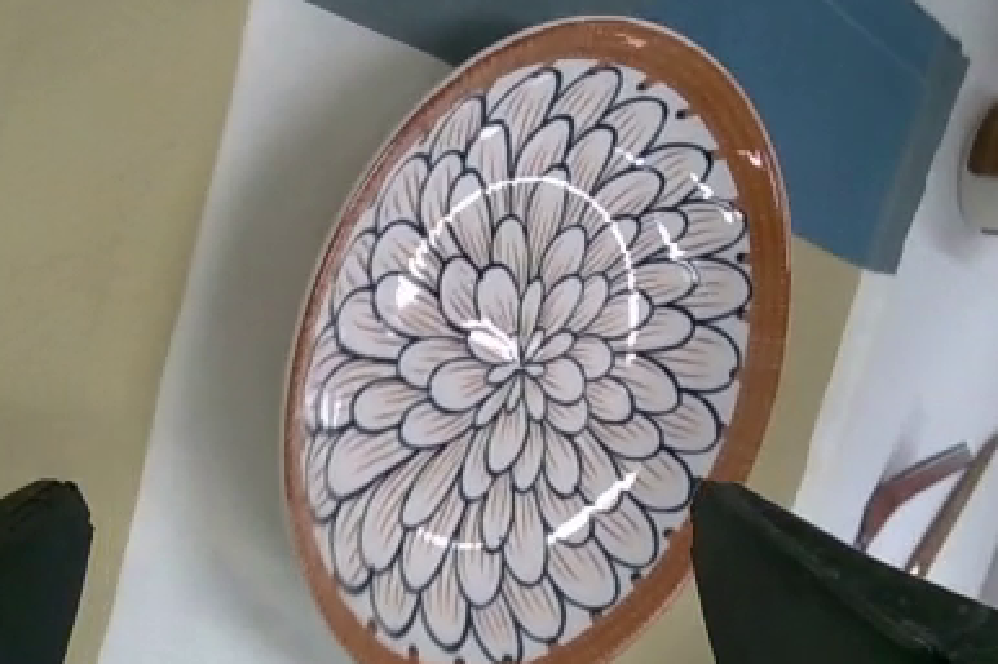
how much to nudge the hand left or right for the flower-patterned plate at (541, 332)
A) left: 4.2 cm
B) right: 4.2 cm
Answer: B
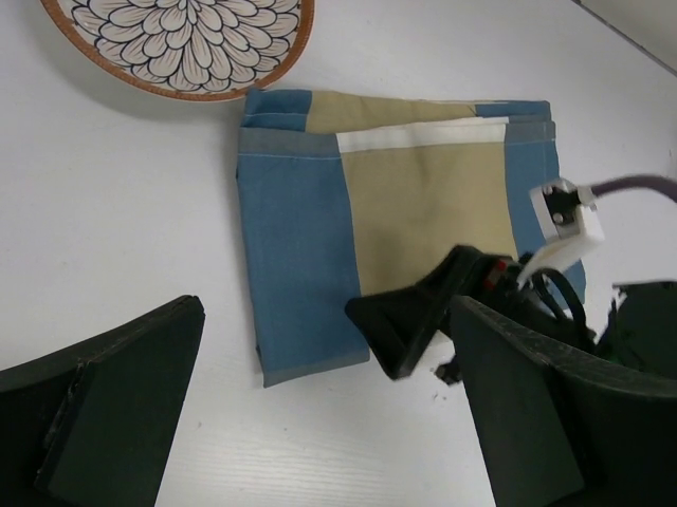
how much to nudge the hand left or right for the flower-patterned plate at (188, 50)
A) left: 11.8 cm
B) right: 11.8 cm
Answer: A
